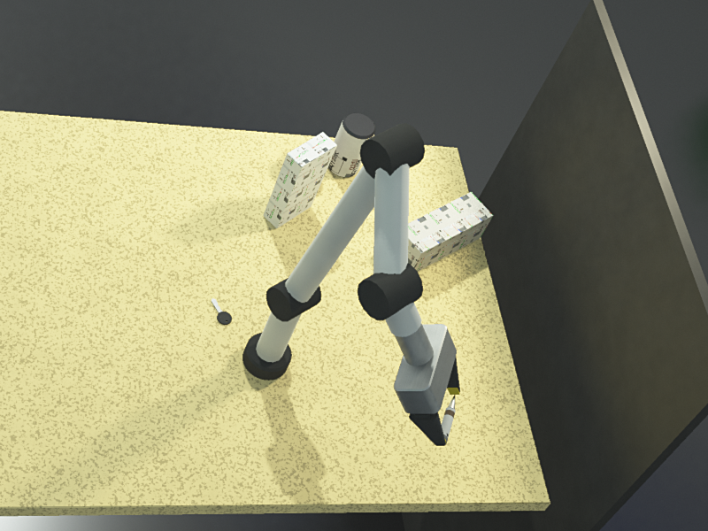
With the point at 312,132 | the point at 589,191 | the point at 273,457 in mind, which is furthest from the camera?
the point at 312,132

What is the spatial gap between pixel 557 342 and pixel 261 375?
61.7 cm

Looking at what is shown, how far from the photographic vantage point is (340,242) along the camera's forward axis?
2.096 metres

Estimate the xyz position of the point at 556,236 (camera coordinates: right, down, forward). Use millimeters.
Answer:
(389, -55, 2695)

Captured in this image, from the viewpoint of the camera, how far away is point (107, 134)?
103.40 inches

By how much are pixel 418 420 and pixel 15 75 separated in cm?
226.1

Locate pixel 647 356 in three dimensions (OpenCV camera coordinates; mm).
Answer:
(494, 153, 2359)

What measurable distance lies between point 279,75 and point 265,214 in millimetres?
1642

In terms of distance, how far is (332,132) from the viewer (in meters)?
4.106

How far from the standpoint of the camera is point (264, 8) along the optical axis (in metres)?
4.343

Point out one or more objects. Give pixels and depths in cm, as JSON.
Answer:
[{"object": "marker", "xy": [449, 418], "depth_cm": 209.3}, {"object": "can", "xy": [350, 144], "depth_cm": 266.1}]

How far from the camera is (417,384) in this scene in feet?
6.470

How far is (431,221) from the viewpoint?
263.4 centimetres

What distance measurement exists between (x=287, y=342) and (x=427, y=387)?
44.1cm

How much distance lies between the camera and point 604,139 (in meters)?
2.535

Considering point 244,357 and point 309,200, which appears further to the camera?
point 309,200

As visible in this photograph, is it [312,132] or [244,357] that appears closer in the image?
[244,357]

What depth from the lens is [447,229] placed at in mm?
2634
